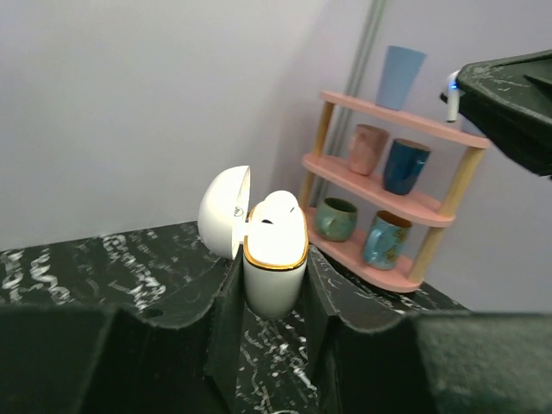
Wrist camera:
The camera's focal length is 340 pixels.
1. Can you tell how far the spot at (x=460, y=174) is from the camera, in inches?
25.7 in
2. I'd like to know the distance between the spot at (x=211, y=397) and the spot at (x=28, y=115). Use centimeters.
61.3 cm
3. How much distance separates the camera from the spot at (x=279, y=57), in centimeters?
77.2 cm
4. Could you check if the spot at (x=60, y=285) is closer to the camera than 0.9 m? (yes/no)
Yes
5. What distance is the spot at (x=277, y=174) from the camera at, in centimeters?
96.2 cm
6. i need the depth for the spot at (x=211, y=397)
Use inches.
2.8 in
